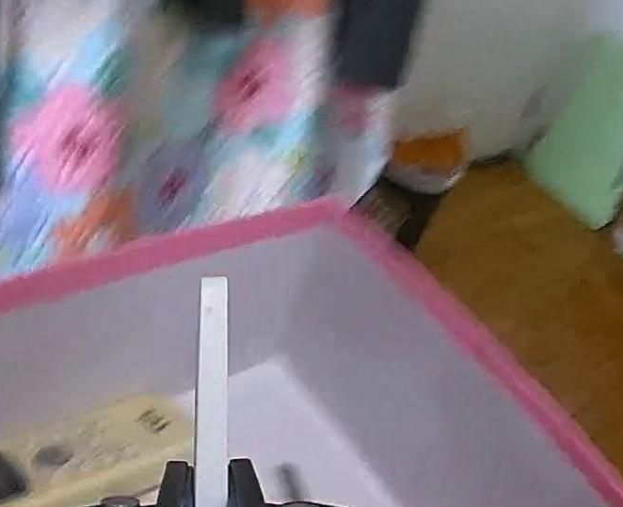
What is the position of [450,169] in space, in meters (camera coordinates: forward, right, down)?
(1.657, 0.334, -0.203)

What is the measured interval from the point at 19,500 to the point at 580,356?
5.505ft

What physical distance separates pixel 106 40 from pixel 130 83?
87mm

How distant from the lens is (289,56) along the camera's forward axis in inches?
42.77

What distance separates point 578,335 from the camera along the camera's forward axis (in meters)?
1.779

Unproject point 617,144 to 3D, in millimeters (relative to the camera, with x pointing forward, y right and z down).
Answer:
(2192, 1036, -378)

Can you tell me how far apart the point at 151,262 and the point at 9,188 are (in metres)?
0.697

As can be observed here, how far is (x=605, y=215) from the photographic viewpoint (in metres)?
2.260

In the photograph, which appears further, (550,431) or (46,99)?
(46,99)

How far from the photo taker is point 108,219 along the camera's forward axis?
0.960 m

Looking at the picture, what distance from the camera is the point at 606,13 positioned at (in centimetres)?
212.3

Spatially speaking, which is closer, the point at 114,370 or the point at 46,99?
the point at 114,370

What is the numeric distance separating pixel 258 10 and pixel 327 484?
2.784ft

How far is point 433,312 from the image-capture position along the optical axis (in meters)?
0.296

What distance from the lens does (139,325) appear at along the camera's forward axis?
0.987 feet

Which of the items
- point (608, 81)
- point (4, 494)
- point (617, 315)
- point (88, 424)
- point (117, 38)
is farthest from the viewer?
point (608, 81)

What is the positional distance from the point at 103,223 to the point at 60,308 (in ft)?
2.384

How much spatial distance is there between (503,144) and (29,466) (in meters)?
2.312

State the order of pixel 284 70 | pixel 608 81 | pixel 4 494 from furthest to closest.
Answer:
pixel 608 81 > pixel 284 70 > pixel 4 494

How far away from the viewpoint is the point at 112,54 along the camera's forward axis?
803mm

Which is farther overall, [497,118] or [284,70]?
[497,118]

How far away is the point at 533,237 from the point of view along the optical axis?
2.111 meters

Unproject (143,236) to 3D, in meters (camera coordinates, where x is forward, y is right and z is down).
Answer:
(1.082, -0.262, -0.029)
